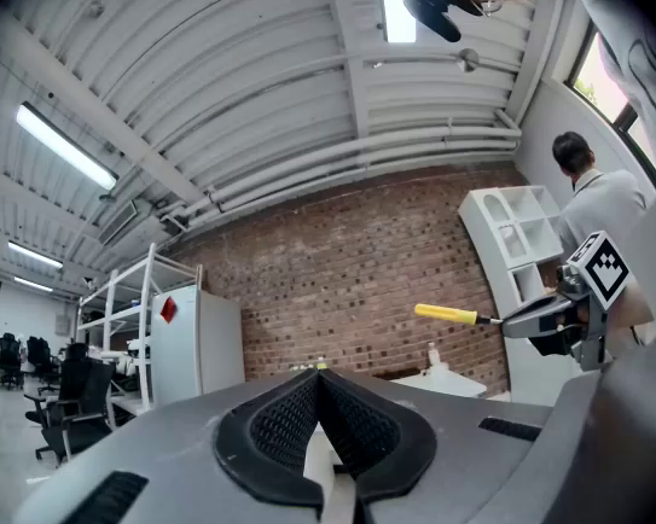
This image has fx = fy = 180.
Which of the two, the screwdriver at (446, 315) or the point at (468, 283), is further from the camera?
the point at (468, 283)
